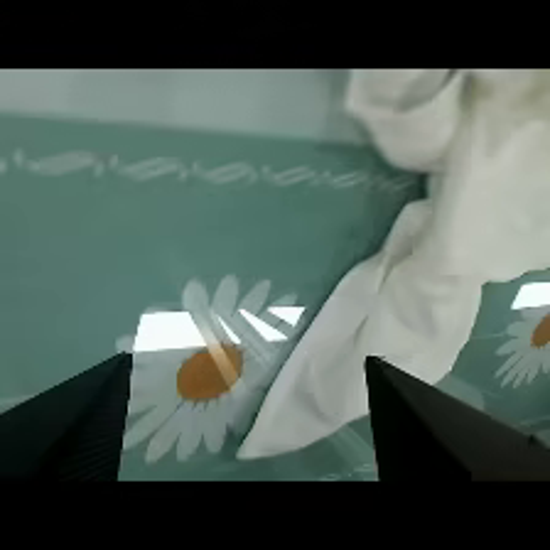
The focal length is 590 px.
Depth comparison between the point at 320,362 and the point at 60,263: which is farther?

The point at 320,362

which one is more distant the point at 374,158 or the point at 254,146

The point at 374,158

Can you tell how far the point at 524,119 is from the camera? Give it in mm.

About 308mm

Estimate the camera's range to the point at 143,182. Give it in mm.

About 237mm

how far away is the point at 143,182 from the point at 254,146
Give it in mm.

About 52mm

